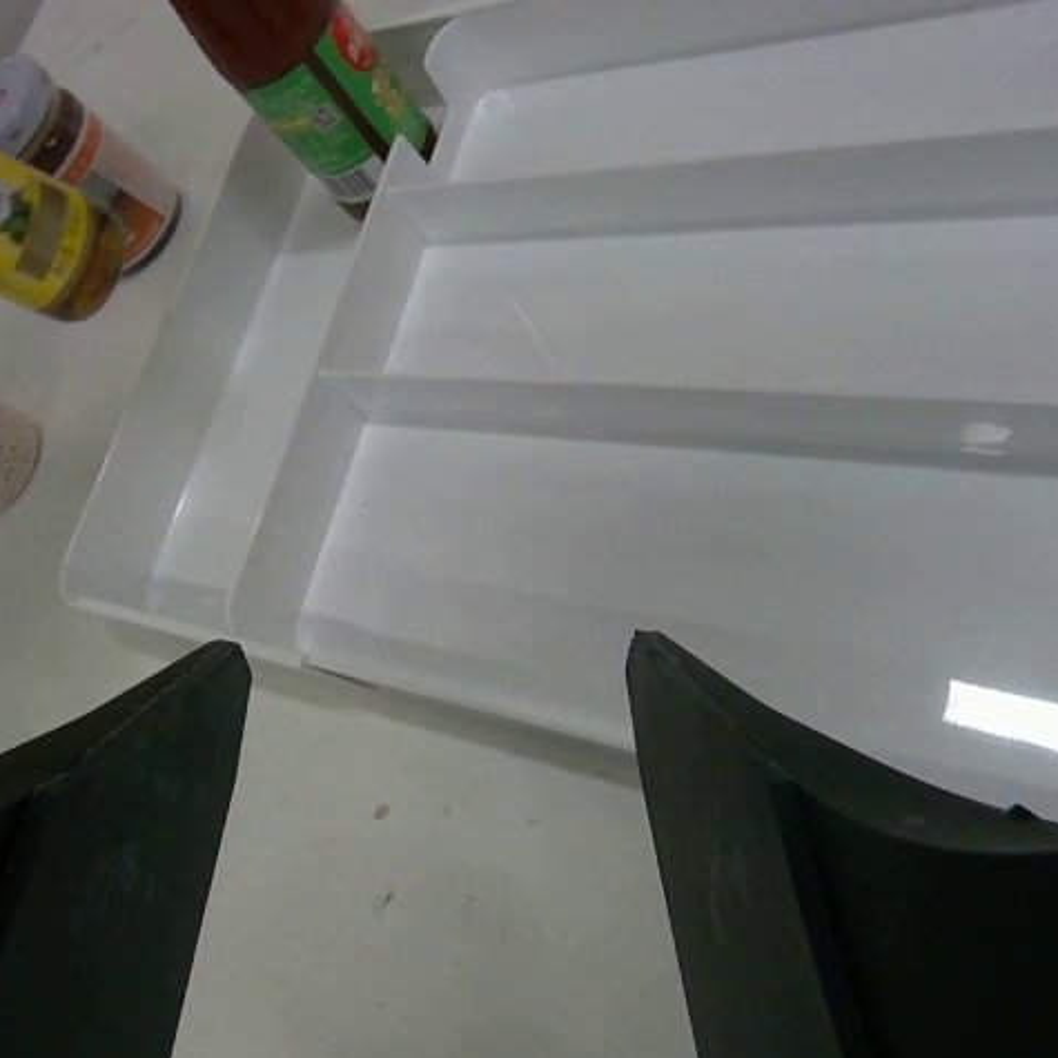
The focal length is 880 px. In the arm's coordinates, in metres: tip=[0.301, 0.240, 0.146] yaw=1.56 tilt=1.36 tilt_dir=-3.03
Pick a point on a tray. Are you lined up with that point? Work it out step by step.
Tray: pixel (751, 344)
Going straight down, the gripper lands at: (661, 779)
Gap right in the image ≈ 0.047 m
Gap up in the image ≈ 0.130 m
Image right, in the arm's axes = (cos(yaw), sin(yaw)) = (cos(1.56), sin(1.56)) = (0.011, 1.000)
Image up, in the arm's axes = (-sin(yaw), cos(yaw)) = (-1.000, 0.011)
Move = gap right * image right + gap up * image up = 0.047 * (0.011, 1.000) + 0.130 * (-1.000, 0.011) = (-0.129, 0.048) m
Goal = tip + move = (0.301, 0.240) + (-0.129, 0.048) = (0.172, 0.288) m
Length of the move = sqrt((-0.129)^2 + 0.048^2) = 0.138 m
Lined up (within 0.02 m)? 0.138 >= 0.02, so no
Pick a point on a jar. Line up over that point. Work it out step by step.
Jar: pixel (18, 110)
Going straight down, the gripper lands at: (661, 779)
Gap right in the image ≈ -0.228 m
Gap up in the image ≈ 0.301 m
Image right, in the arm's axes = (cos(yaw), sin(yaw)) = (cos(1.56), sin(1.56)) = (0.011, 1.000)
Image up, in the arm's axes = (-sin(yaw), cos(yaw)) = (-1.000, 0.011)
Move = gap right * image right + gap up * image up = -0.228 * (0.011, 1.000) + 0.301 * (-1.000, 0.011) = (-0.304, -0.225) m
Goal = tip + move = (0.301, 0.240) + (-0.304, -0.225) = (-0.003, 0.015) m
Length of the move = sqrt((-0.304)^2 + (-0.225)^2) = 0.378 m
Lined up before the move (within 0.02 m)? 0.378 >= 0.02, so no
